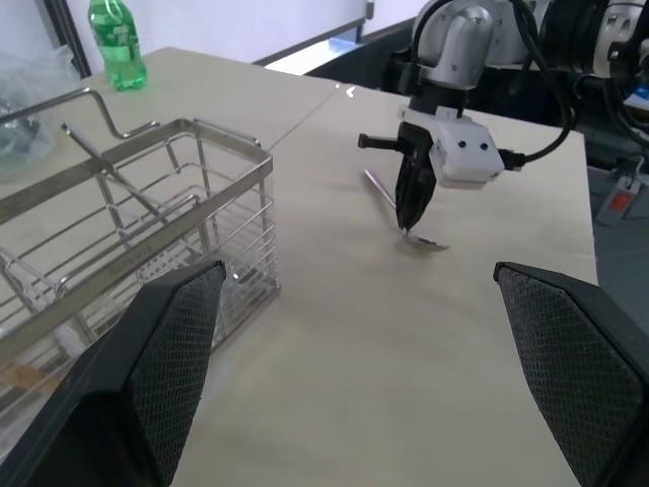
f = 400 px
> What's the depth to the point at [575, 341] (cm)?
7.1
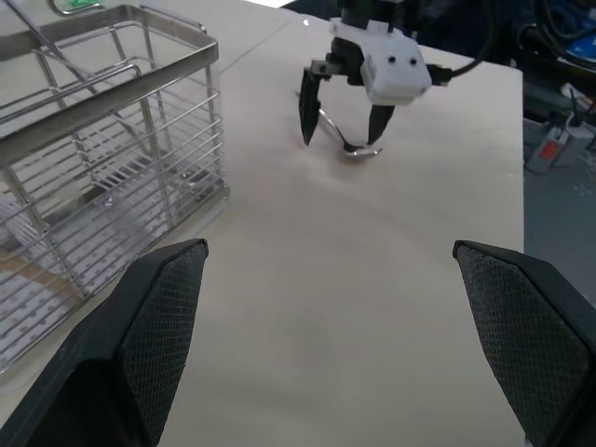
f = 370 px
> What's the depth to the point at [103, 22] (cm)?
23.0
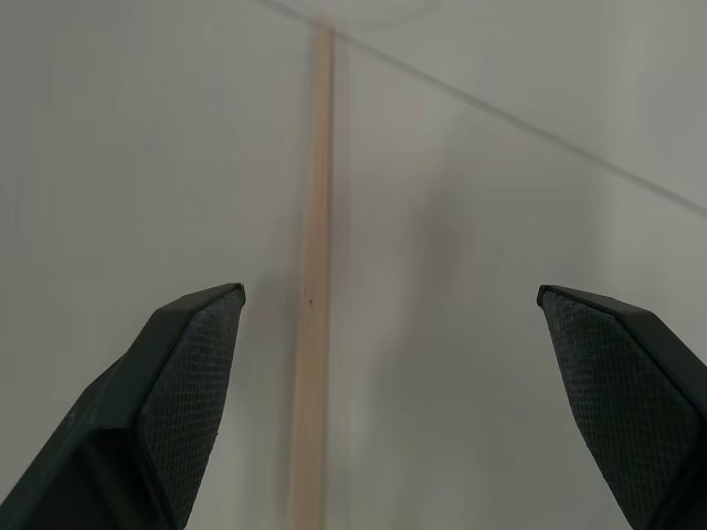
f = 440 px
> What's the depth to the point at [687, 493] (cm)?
6.1
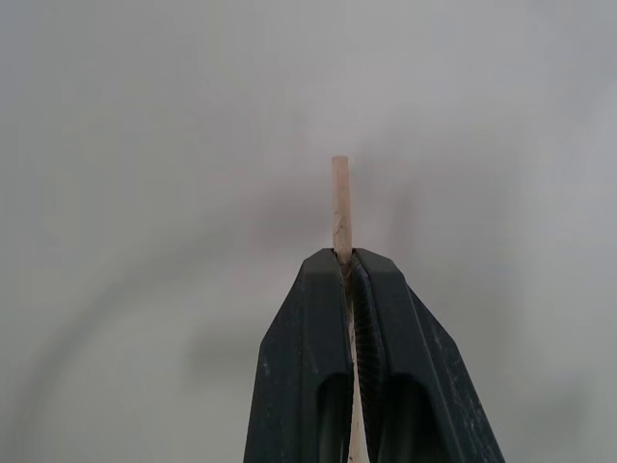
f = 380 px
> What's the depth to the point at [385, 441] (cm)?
6.6
